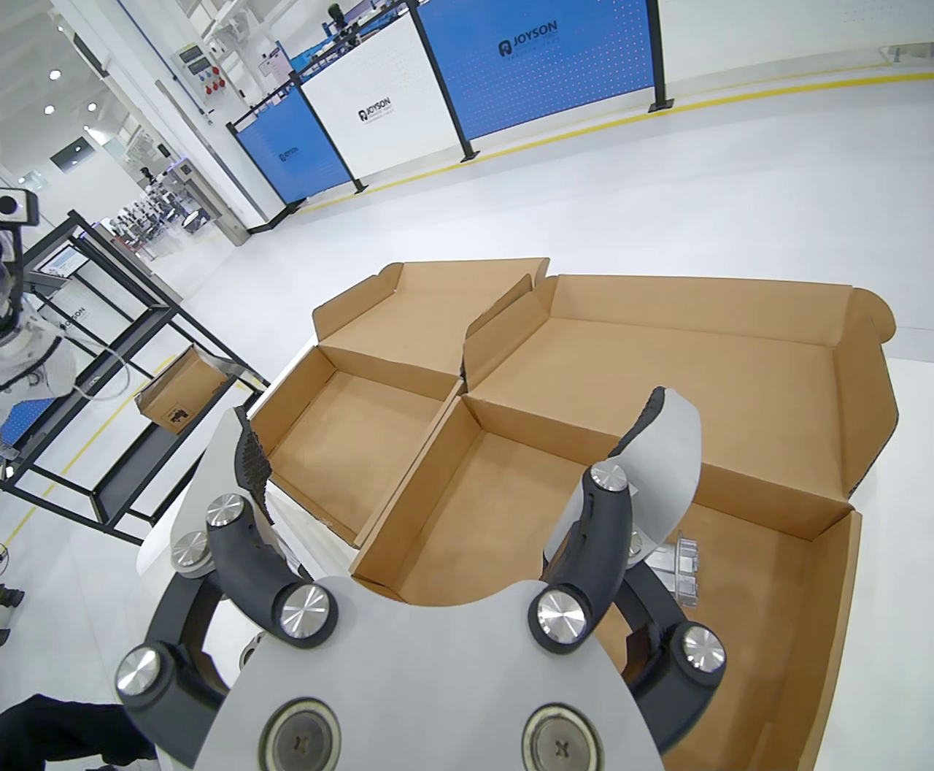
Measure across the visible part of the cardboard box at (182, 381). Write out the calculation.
Actual size ≈ 20.5 cm
Edge pixels: (167, 367), (206, 405)
Apparent size = √((206 - 167)² + (405 - 367)²) = 54 px
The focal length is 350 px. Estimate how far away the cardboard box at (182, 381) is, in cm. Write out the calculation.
Distance from the camera = focal length × actual size / apparent size = 350 × 20.5 / 54 = 132.9 cm
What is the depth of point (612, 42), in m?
2.172
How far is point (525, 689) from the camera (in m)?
0.049
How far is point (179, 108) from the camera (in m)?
2.803
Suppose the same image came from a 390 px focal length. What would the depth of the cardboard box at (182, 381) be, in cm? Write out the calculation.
Distance from the camera = focal length × actual size / apparent size = 390 × 20.5 / 54 = 148.1 cm
